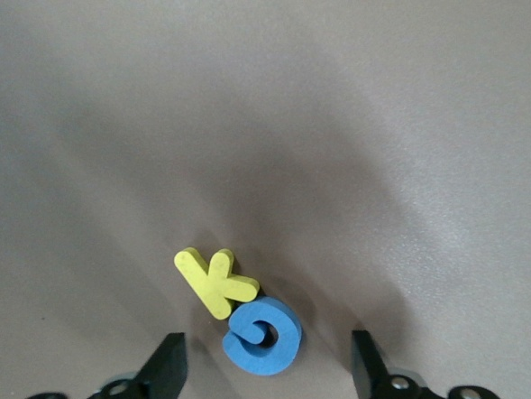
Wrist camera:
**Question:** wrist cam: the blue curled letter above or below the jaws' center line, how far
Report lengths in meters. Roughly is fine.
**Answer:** 0.02 up

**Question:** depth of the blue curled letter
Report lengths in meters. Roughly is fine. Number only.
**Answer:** 0.14

